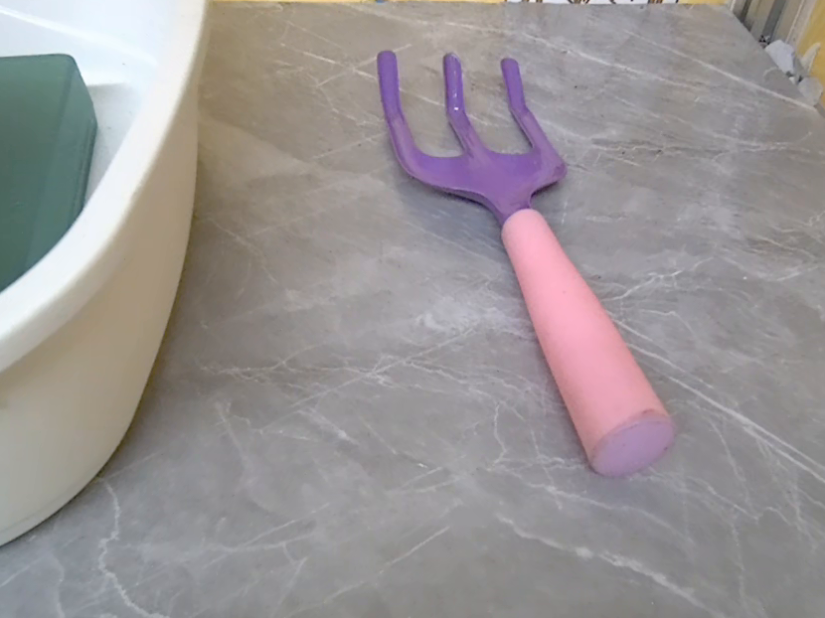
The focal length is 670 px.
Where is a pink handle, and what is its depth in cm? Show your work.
Position in the image: (618, 417)
Edge pixels: (545, 355), (614, 325)
Size in pixels = √((614 - 545)² + (355 - 325)²) = 75 px
Real size ≈ 2.3 cm
Depth = focal length × real size / size in pixels = 670 × 2.3 / 75 = 20.5 cm
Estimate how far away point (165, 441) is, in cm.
20.2
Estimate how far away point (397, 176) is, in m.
0.293
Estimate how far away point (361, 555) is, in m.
0.184
